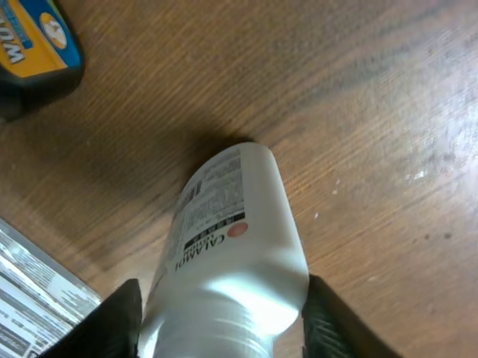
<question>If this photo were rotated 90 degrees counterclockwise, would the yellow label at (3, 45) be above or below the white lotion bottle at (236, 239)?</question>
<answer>below</answer>
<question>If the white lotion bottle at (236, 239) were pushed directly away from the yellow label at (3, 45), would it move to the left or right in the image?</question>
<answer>right</answer>
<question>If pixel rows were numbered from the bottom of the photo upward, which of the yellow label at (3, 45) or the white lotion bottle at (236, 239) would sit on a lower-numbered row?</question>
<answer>the white lotion bottle</answer>
